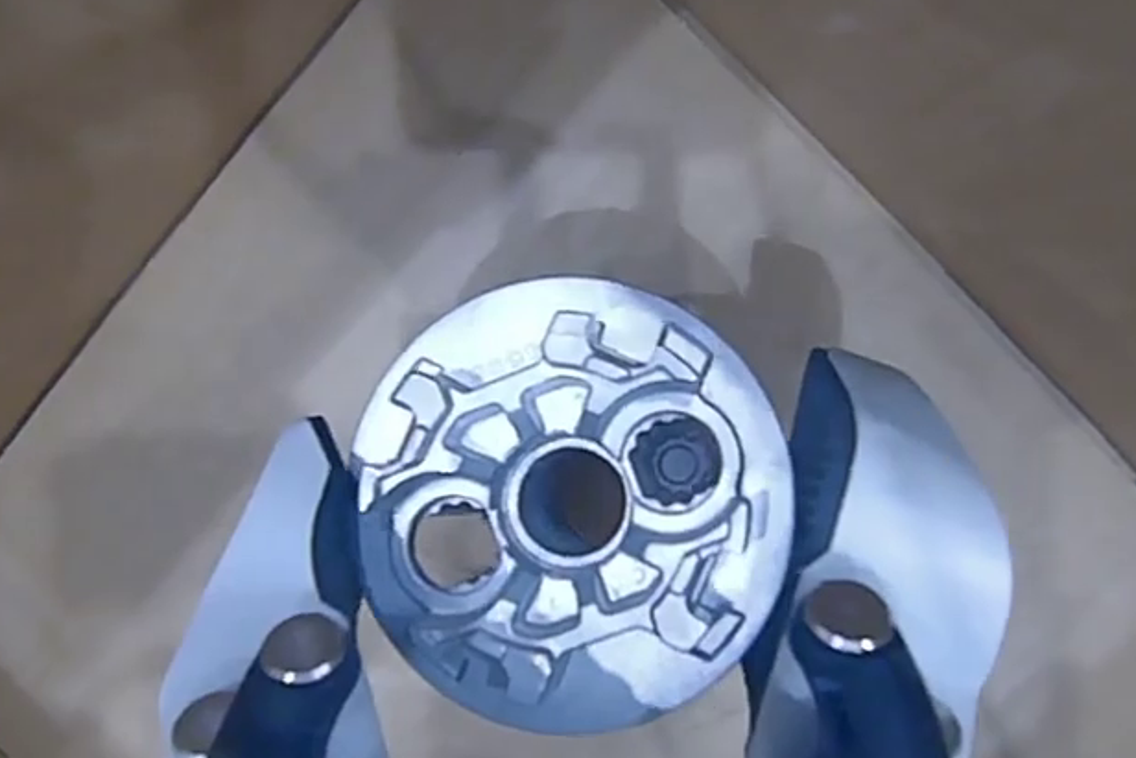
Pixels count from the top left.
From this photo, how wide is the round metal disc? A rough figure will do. around 5 cm
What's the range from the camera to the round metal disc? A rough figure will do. around 10 cm
